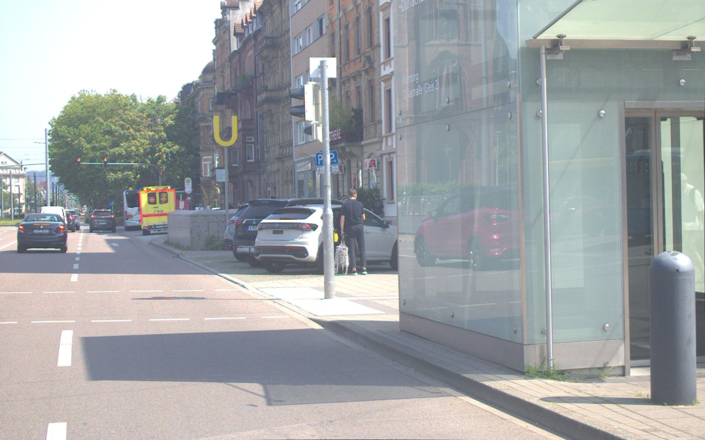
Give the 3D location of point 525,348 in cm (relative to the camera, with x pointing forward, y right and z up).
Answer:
(983, 137, -103)

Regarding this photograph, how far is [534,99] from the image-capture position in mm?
9638

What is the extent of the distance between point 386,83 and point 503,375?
54.0 m

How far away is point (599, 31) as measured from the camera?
9.50 meters

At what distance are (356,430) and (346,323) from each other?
19.4 feet

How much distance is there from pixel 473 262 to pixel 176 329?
4.82 meters

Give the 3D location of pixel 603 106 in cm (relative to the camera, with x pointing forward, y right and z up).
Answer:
(979, 197, 84)

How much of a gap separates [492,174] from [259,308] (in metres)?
7.77

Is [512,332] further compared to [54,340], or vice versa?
[54,340]

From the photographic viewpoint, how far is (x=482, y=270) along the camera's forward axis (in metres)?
10.8

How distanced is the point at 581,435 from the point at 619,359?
2201 millimetres

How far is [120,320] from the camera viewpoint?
15644mm

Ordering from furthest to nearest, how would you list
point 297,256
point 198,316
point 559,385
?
point 297,256, point 198,316, point 559,385

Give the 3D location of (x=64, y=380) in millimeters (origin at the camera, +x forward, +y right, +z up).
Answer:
(10617, -2414, -1381)

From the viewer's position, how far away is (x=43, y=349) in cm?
1262

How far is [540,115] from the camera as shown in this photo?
9.67 meters

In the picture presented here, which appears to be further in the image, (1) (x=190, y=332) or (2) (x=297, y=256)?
(2) (x=297, y=256)

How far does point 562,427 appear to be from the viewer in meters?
8.02

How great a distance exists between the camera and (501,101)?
401 inches

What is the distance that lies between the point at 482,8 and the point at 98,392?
4.47 meters

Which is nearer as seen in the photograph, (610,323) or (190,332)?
(610,323)

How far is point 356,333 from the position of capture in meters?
13.3

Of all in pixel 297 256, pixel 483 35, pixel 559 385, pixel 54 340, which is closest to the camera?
pixel 559 385
